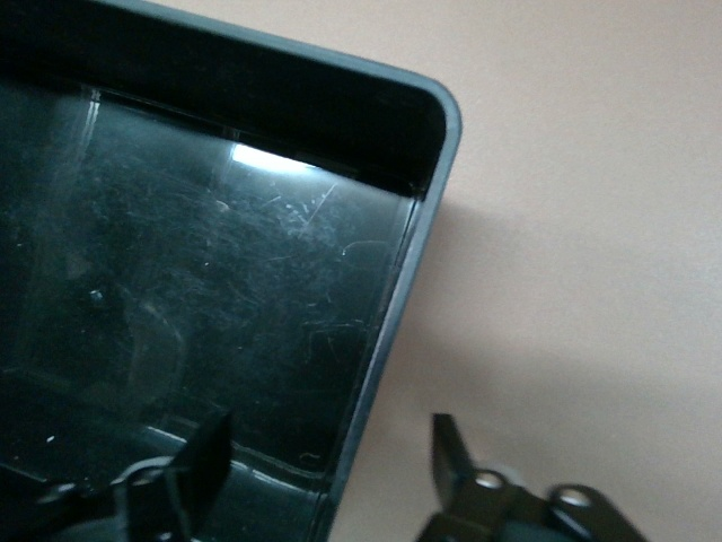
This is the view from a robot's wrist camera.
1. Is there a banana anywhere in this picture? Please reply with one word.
No
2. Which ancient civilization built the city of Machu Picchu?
Machu Picchu was built by the Inca civilization.
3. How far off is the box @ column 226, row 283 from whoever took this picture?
237mm
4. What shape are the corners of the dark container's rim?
The visible corner of the rim is rounded.
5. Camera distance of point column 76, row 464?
231mm
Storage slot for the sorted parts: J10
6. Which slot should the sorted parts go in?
Slot J10
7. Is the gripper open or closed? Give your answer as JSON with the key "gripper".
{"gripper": "open"}
